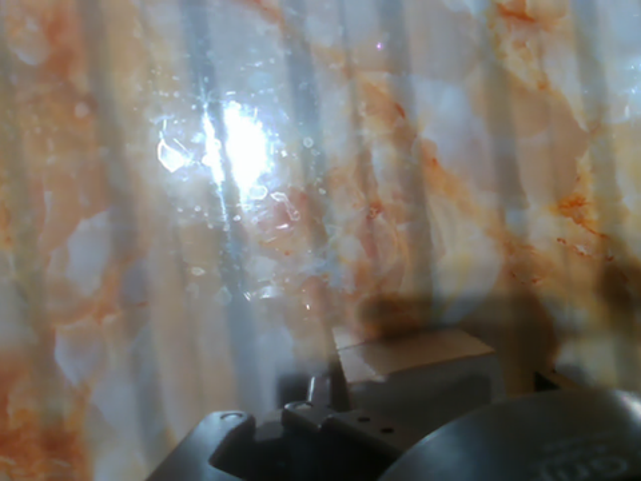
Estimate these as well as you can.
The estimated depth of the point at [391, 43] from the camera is 281 mm.
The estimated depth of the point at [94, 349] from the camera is 280 mm.
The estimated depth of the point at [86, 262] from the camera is 279 mm.
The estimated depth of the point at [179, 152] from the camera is 279 mm.
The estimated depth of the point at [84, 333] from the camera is 280 mm.
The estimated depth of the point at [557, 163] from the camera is 285 mm.
